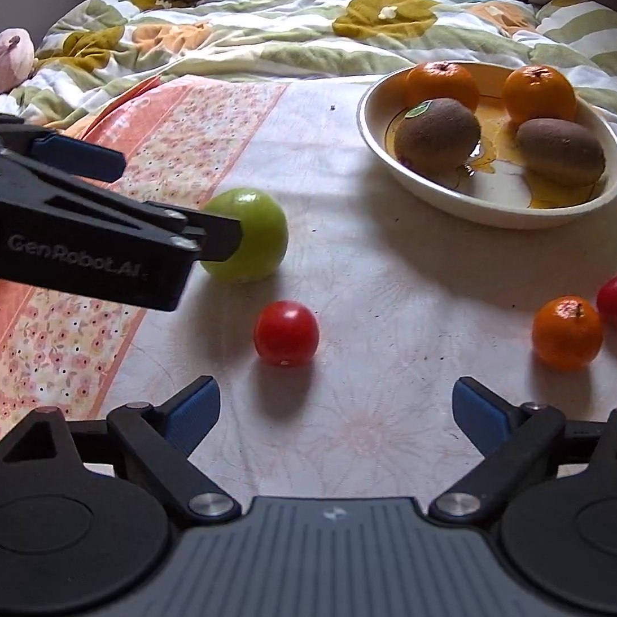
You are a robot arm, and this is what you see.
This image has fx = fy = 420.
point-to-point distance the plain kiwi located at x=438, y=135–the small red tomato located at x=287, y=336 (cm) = 15.4
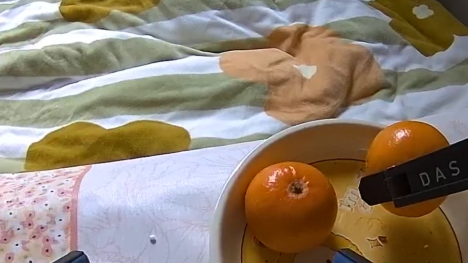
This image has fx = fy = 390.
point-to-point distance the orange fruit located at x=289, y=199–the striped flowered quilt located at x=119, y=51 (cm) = 54.9
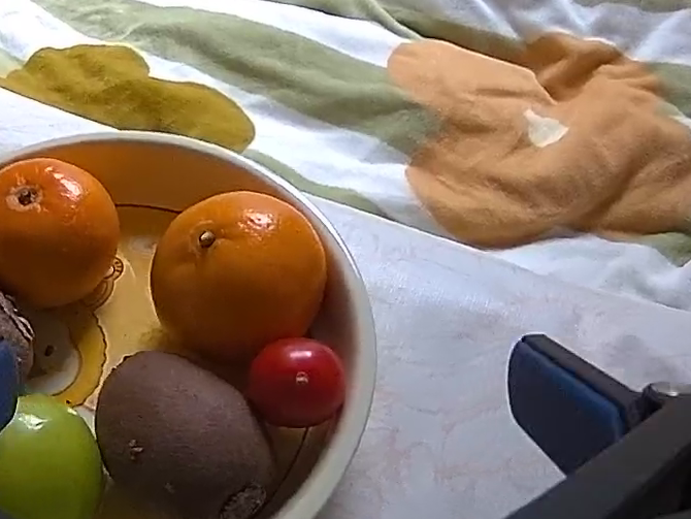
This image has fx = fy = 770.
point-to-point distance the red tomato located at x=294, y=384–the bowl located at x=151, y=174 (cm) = 12.4
